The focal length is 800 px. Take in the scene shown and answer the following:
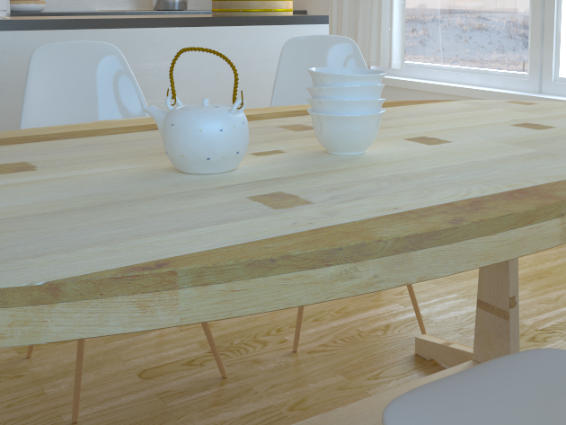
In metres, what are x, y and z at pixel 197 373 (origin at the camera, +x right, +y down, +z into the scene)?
(-0.23, 0.44, 2.28)

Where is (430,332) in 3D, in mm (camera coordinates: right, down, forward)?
(460, 369, 2495)

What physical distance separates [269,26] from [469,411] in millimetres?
2577

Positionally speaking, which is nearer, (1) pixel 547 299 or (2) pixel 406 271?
(2) pixel 406 271

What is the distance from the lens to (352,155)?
1492 mm

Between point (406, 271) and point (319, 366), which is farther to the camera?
point (319, 366)

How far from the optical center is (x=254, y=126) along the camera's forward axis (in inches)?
73.1

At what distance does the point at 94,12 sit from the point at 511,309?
367 cm

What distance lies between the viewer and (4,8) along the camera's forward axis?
15.0ft

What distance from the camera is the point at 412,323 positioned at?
2566 millimetres

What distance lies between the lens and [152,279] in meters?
0.89

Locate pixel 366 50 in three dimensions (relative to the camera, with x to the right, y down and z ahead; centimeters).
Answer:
(51, -100, 484)

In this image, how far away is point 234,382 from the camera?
223cm

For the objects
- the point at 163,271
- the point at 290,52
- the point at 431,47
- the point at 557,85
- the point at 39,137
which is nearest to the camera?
the point at 163,271

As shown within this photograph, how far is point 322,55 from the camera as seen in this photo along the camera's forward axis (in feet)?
8.82

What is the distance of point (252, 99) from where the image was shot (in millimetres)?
3464

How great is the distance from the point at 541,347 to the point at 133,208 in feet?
5.28

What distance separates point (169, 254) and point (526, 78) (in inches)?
136

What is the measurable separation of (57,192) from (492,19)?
343 cm

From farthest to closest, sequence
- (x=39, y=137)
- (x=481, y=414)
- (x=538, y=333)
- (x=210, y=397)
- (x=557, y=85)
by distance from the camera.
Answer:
(x=557, y=85), (x=538, y=333), (x=210, y=397), (x=39, y=137), (x=481, y=414)

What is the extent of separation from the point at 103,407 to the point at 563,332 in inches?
53.8

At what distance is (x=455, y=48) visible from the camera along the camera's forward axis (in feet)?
14.7

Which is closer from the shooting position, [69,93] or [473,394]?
[473,394]
